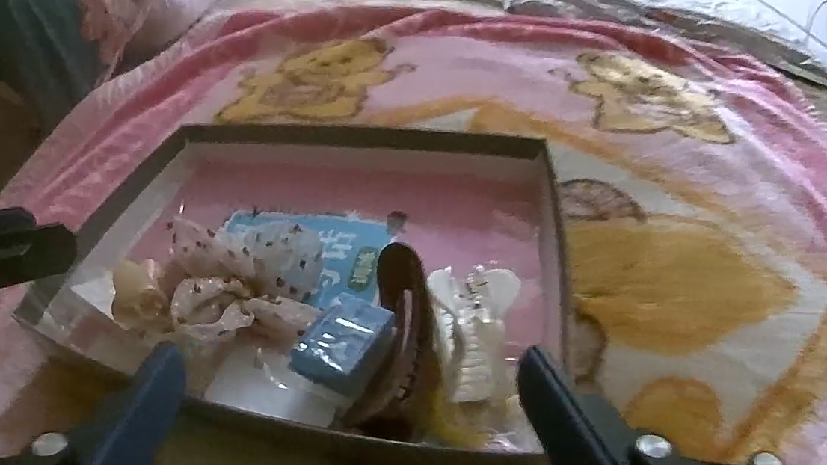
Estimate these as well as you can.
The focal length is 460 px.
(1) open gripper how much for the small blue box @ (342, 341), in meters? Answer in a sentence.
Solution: The real width of the small blue box @ (342, 341) is roughly 0.035 m.
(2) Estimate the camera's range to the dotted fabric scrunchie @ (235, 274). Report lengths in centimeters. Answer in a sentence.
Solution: Relative to the camera, the dotted fabric scrunchie @ (235, 274) sits at a depth of 23.3 cm.
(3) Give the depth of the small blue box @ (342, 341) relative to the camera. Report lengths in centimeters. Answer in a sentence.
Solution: The distance from the camera to the small blue box @ (342, 341) is 18.9 cm.
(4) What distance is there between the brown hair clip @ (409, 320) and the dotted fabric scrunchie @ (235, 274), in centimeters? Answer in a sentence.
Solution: The estimated distance from the dotted fabric scrunchie @ (235, 274) to the brown hair clip @ (409, 320) is 9.2 cm.
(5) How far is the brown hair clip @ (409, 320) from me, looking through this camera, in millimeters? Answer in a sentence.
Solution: The z-distance from the camera to the brown hair clip @ (409, 320) is 216 mm.
